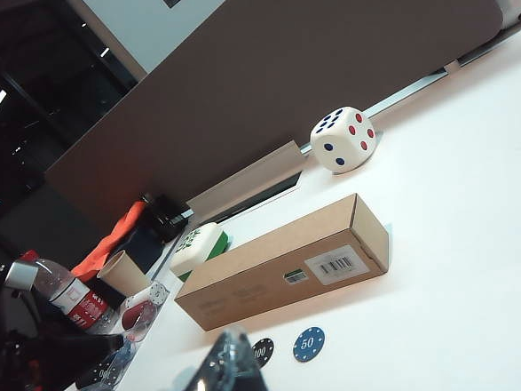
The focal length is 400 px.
**Work out whether, in its camera frame, the gripper shifts up or down to point straight at the blue chip at 309,344.**
down

**Work out whether, in its camera frame, the gripper shifts up or down to point straight at the black chip at 264,351.**
down

**Determine the axial distance between the fingertips and the box at 284,261.**
27.5 cm

**How far does the camera sit from the blue chip at 309,344?**
41.1 cm

**Lateral offset direction of the box at 284,261 relative to the TCP: left or right?**
right

